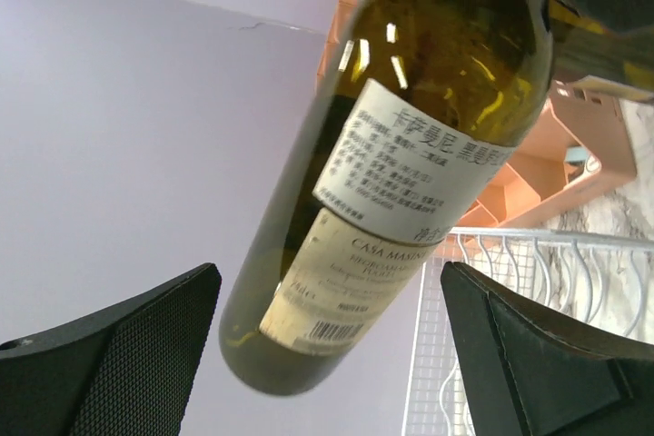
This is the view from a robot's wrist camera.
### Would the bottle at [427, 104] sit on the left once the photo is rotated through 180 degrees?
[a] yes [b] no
[a]

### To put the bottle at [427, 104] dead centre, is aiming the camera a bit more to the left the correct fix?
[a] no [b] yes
[a]

